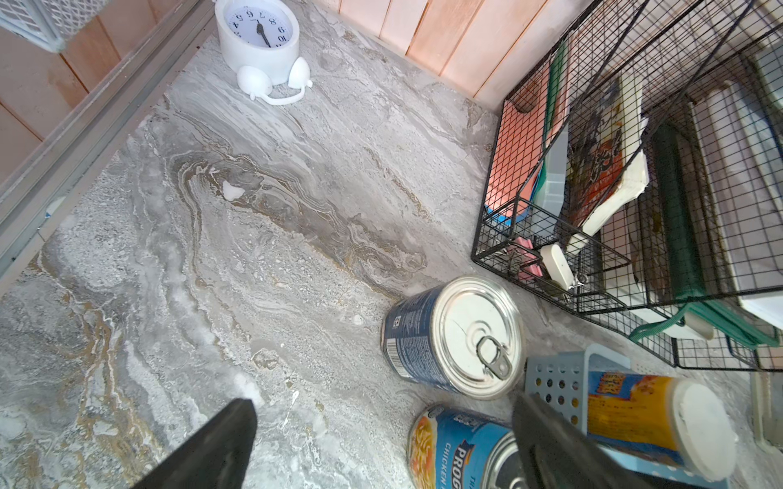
Looking at the image, how far left or right of the fingertips is the white-lidded can near (x=452, y=337)? right by 5.0cm
How far across, left or right, is the white alarm clock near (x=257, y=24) from the jaws? left by 14.5cm
Along the gripper's pointing direction, how far is the fingertip plane from the white-lidded can near (x=452, y=337)? around 9.0cm
How far into the scene is the white alarm clock, counting from the camera? around 31.2cm
